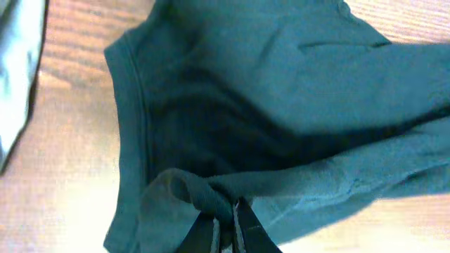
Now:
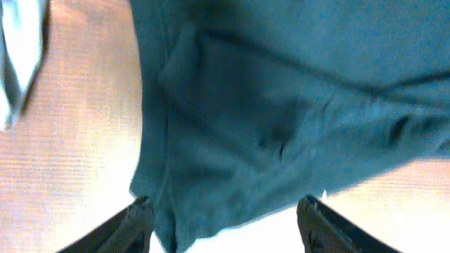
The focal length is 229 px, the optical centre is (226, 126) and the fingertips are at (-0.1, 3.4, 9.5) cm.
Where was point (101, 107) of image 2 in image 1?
[80, 163]
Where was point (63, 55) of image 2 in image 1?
[47, 117]
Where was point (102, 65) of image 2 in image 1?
[83, 125]
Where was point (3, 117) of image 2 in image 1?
out of view
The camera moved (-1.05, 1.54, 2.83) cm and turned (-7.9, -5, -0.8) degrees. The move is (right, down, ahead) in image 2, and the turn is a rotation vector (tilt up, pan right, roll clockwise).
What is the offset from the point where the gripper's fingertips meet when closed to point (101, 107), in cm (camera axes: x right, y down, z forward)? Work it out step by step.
In image 1: (80, 163)
Lens distortion: small
With the camera's turn undone = (80, 163) rotated by (7.9, 5, 0.8) degrees = (108, 128)
Parallax in y = 128 - 107 = 21 px
Pixels from centre = 128 - 126 = 2 px
Depth = (focal length × move down - pixels from centre × move ahead) / parallax = (229 × 1.54 - 2 × 2.83) / 21 = (352.66 - 5.66) / 21 = 347 / 21 = 16.5 cm
Right of the camera = (x - centre x) × depth / focal length = (101 - 226) × 16.5 / 229 = -9.0 cm
Down from the camera = (y - centre y) × depth / focal length = (107 - 126) × 16.5 / 229 = -1.4 cm
From the fingertips = (right, down, depth) - fingertips = (-9.0, -1.4, 16.5) - (-0.1, 3.4, 9.5) = (-8.9, -4.8, 7.0) cm
Is that point where the fingertips would close? no
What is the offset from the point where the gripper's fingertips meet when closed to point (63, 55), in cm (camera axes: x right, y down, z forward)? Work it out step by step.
In image 1: (47, 117)
Lens distortion: small
With the camera's turn undone = (47, 117) rotated by (7.9, 5, 0.8) degrees = (75, 84)
Parallax in y = 84 - 55 = 29 px
Pixels from centre = 84 - 126 = -42 px
Depth = (focal length × move down - pixels from centre × move ahead) / parallax = (229 × 1.54 - (-42) × 2.83) / 29 = (352.66 - (-118.86)) / 29 = 471.52 / 29 = 16.3 cm
Right of the camera ≈ -11.8 cm
Down from the camera ≈ -5.1 cm
From the fingertips = (right, down, depth) - fingertips = (-11.8, -5.1, 16.3) - (-0.1, 3.4, 9.5) = (-11.7, -8.5, 6.8) cm
Is that point where the fingertips would close? no
